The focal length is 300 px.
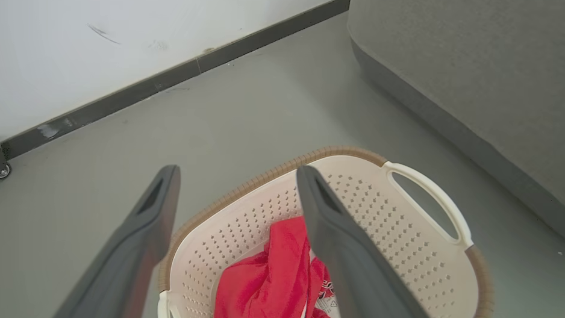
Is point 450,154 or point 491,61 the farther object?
point 450,154

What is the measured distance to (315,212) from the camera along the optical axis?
81mm

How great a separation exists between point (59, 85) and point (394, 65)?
62.5 cm

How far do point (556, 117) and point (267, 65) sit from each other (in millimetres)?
525

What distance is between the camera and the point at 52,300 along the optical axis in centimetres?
40.4

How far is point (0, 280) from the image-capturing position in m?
0.42

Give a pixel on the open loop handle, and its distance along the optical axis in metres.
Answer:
(437, 197), 0.312 metres

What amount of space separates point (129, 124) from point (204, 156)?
20.2 cm

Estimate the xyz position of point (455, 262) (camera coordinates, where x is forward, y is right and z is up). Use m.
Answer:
(0.318, 0.176, -0.106)

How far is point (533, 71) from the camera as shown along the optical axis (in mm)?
334

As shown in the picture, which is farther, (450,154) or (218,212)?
(450,154)

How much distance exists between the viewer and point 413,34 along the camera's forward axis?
1.435 ft

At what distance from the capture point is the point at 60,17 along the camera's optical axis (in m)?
0.44

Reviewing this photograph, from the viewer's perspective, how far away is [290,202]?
0.41 meters

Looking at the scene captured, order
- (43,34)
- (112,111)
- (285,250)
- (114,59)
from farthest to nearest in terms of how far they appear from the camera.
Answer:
(112,111) → (114,59) → (43,34) → (285,250)

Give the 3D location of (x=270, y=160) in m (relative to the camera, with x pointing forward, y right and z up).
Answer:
(0.553, -0.023, -0.003)

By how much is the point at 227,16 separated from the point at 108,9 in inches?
9.62

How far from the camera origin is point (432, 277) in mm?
348
